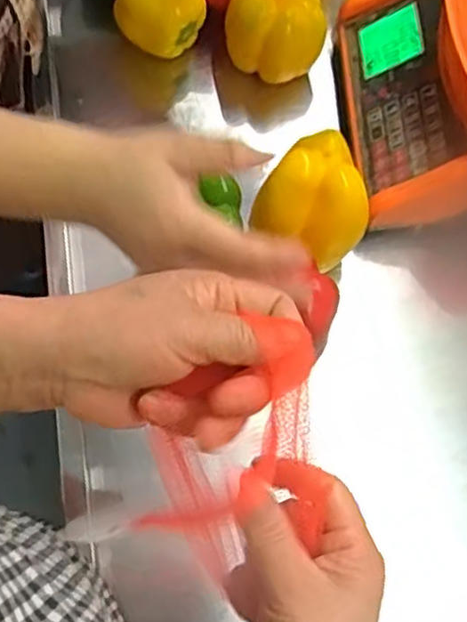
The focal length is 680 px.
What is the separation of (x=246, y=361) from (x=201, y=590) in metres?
0.254

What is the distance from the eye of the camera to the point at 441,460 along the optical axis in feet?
1.813

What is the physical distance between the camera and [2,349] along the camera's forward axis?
1.020ft

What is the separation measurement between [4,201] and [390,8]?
433 millimetres

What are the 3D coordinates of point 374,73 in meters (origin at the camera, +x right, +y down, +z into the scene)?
(0.127, -0.212, 0.678)

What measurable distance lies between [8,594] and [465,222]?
0.610m

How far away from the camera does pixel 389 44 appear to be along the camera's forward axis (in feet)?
2.217

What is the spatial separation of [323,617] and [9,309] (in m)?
0.204

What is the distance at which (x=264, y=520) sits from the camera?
0.327 m

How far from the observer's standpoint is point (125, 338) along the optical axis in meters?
0.307

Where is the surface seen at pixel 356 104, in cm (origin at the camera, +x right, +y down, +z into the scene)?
(11.1, -18.5, 67.6)

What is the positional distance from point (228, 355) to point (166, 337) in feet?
0.102

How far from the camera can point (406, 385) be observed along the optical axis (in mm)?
580

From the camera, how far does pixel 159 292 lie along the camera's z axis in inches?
12.71

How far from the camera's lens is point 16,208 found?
43.8 cm

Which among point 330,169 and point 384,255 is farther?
point 384,255

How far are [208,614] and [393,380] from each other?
0.244m

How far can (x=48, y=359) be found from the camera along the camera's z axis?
1.025 ft

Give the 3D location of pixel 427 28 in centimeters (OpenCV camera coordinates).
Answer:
(16.8, -24.2, 65.8)

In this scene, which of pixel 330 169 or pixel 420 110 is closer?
pixel 330 169
